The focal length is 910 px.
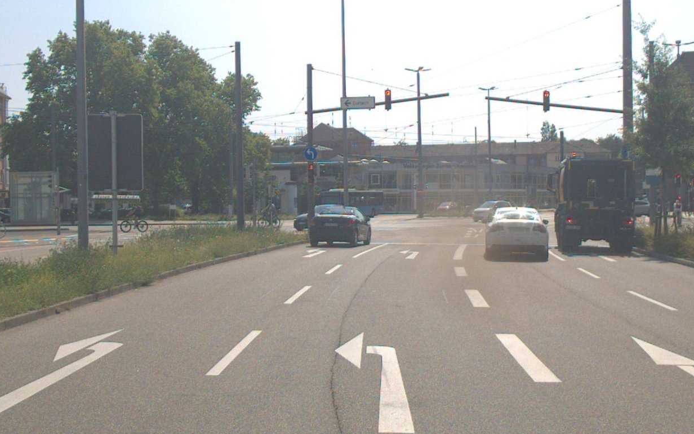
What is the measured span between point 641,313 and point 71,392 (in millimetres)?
8816

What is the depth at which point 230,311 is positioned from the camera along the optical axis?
1315 cm

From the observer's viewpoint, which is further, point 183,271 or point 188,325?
point 183,271

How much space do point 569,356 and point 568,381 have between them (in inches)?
57.1

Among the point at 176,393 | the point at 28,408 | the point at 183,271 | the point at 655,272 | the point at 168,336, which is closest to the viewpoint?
the point at 28,408

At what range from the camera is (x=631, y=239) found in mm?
30753

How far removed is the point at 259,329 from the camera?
37.1 feet

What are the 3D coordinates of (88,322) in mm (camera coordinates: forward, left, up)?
(11956, 3378, -1310)

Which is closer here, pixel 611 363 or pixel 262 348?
pixel 611 363

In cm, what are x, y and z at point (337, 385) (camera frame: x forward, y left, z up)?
(790, 9, -139)

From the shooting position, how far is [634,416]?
22.1 ft

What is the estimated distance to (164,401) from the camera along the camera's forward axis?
7.11 metres

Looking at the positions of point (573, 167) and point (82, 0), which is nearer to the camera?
point (82, 0)

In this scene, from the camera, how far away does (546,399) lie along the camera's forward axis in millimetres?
7403

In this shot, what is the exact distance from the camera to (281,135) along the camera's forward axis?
39589 millimetres

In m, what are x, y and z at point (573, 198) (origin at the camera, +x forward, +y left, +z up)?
(31.33, -7.84, 0.61)

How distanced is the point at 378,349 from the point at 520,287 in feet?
26.8

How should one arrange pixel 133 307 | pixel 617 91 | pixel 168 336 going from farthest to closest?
1. pixel 617 91
2. pixel 133 307
3. pixel 168 336

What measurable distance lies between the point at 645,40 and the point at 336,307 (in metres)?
21.5

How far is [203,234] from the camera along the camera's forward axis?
29.1 metres

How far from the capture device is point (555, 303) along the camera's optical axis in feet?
47.5

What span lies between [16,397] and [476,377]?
12.9 feet

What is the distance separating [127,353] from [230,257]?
14.4 metres
